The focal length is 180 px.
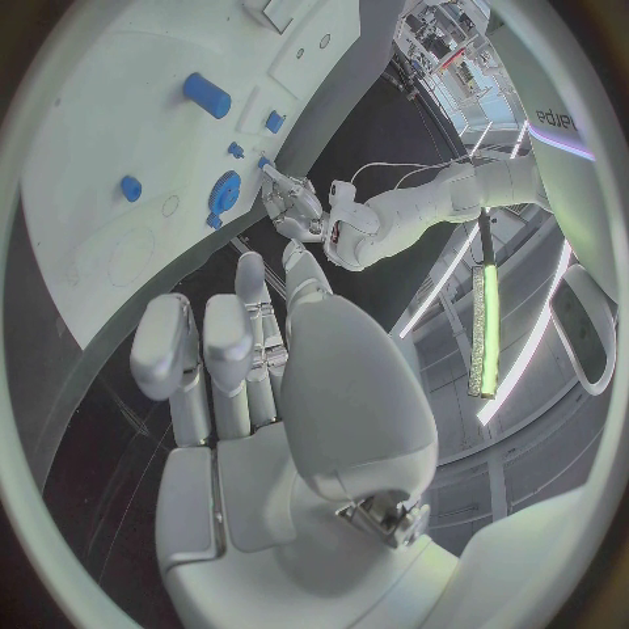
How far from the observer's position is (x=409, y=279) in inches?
51.75

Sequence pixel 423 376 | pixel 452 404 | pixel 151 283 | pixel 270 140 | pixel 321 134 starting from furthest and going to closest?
pixel 423 376 → pixel 452 404 → pixel 321 134 → pixel 270 140 → pixel 151 283

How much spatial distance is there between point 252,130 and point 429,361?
367.3 centimetres

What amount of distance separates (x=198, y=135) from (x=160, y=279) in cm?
18.7

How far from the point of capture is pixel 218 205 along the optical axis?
0.764ft

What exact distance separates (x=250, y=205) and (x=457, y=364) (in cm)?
360.6

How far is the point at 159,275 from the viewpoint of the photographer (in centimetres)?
21.3

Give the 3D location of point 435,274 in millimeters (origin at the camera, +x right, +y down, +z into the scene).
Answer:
(2540, -630, 2963)

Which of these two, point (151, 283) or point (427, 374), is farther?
point (427, 374)

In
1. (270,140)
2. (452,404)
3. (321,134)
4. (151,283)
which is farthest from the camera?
(452,404)

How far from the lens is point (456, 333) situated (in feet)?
6.73

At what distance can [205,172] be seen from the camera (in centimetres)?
17.5

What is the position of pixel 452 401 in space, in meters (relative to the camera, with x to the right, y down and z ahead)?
(2.539, 1.234, 2.352)

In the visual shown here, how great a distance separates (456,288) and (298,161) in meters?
3.74

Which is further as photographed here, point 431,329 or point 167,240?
point 431,329

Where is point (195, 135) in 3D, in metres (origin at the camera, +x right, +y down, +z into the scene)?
(-0.112, -0.143, 0.121)

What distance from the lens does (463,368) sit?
231.1 cm

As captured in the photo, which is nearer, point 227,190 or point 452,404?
point 227,190

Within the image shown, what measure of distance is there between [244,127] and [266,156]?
0.458ft

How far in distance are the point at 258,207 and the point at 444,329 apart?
3.43 meters

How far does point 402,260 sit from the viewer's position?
125.6 centimetres

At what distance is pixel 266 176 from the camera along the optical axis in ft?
1.04

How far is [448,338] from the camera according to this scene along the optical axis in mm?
2575
